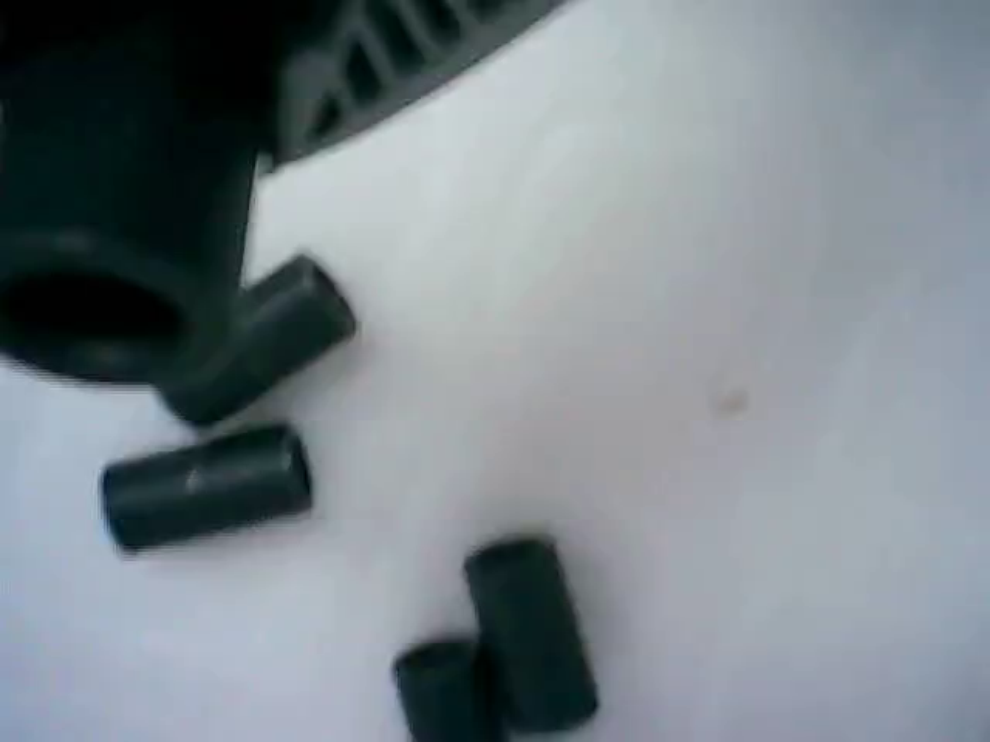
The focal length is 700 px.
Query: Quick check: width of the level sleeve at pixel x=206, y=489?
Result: Approximately 3.3 cm.
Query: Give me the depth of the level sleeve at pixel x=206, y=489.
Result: Somewhere near 25.2 cm.
